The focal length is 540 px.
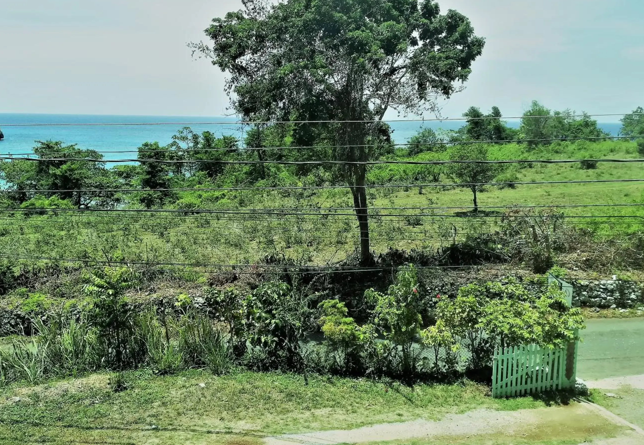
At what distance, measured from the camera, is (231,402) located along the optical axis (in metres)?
8.75

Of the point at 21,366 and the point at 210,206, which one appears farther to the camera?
the point at 210,206

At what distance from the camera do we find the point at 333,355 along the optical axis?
10064mm

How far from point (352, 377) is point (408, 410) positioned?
165 centimetres

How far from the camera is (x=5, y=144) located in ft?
115

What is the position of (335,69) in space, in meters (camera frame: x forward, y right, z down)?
(14.14, 0.35, -4.00)

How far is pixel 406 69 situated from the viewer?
1482 cm

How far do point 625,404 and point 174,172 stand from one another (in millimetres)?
23707

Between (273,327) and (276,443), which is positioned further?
(273,327)

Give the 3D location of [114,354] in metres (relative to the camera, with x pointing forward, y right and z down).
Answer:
(10.48, -4.01, 2.54)

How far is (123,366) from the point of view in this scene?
1046cm

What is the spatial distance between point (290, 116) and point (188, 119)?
109 ft

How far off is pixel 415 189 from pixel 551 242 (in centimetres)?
1111

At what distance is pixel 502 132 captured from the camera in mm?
33563

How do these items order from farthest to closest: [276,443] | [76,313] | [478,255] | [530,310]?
[478,255] > [76,313] > [530,310] > [276,443]

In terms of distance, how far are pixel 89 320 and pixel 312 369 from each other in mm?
4387

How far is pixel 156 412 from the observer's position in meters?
8.48

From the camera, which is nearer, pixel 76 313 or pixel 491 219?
pixel 76 313

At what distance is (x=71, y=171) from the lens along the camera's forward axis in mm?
24730

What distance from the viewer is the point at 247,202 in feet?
73.4

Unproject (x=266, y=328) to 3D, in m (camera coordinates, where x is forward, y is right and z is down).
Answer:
(9.99, -1.02, 1.97)

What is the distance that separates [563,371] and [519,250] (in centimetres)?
618

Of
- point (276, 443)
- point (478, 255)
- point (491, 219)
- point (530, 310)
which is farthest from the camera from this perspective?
point (491, 219)
